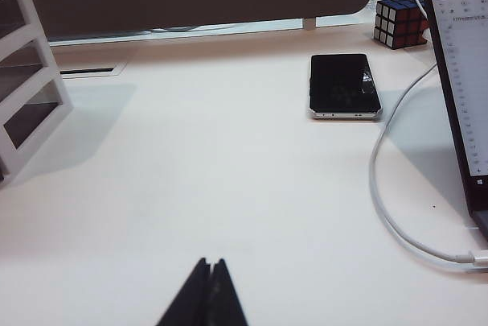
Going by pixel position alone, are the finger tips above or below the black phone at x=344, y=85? below
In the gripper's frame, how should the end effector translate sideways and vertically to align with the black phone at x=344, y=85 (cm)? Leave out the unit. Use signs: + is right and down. (11.9, 10.2)
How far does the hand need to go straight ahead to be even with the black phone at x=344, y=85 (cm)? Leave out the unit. 34.7
